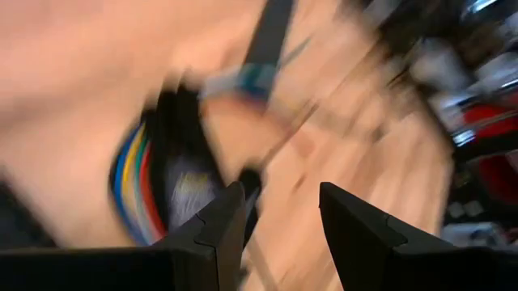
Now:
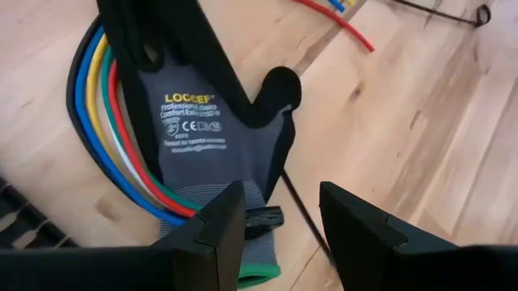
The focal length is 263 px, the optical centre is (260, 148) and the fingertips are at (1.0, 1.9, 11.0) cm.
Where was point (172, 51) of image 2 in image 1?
[186, 145]
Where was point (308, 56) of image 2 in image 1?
[267, 157]
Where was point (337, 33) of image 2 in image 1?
[285, 143]
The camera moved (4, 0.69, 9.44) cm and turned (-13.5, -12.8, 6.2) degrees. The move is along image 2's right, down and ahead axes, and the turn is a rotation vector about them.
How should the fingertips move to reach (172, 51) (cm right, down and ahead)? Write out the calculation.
Same point in image 1: (186, 145)
Lens distortion: small
Without the rotation = (186, 145) rotated by (13.5, 12.8, -6.2) degrees = (242, 88)
Shift in x = 242 - 172 = 70 px
Pixels from centre = 242 - 260 = -18 px
Depth = (focal length * move right - pixels from centre * move ahead) / shift = (263 * 4 - (-18) * 9.44) / 70 = (1052 - (-169.92)) / 70 = 1221.92 / 70 = 17.5 cm
Right of the camera = (x - centre x) * depth / focal length = (172 - 260) * 17.5 / 263 = -5.9 cm
Down from the camera = (y - centre y) * depth / focal length = (51 - 148) * 17.5 / 263 = -6.5 cm
From the fingertips = (right, down, depth) - fingertips = (-5.9, -6.5, 17.5) - (1.0, 1.9, 11.0) = (-6.9, -8.4, 6.5) cm
Would closing now pinch that exact spot? no
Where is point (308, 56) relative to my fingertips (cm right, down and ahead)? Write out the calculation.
Same point in image 1: (267, 157)
Lens distortion: small
Without the rotation = (267, 157) rotated by (13.5, 12.8, -6.2) degrees = (326, 89)
Shift in y = 89 - 56 = 33 px
Pixels from centre = 89 - 148 = -59 px
Depth = (focal length * move down - pixels from centre * move ahead) / shift = (263 * 0.69 - (-59) * 9.44) / 33 = (181.47 - (-556.96)) / 33 = 738.43 / 33 = 22.4 cm
Right of the camera = (x - centre x) * depth / focal length = (308 - 260) * 22.4 / 263 = 4.1 cm
Down from the camera = (y - centre y) * depth / focal length = (56 - 148) * 22.4 / 263 = -7.8 cm
From the fingertips = (right, down, depth) - fingertips = (4.1, -7.8, 22.4) - (1.0, 1.9, 11.0) = (3.1, -9.7, 11.4) cm
Would closing now pinch that exact spot? no
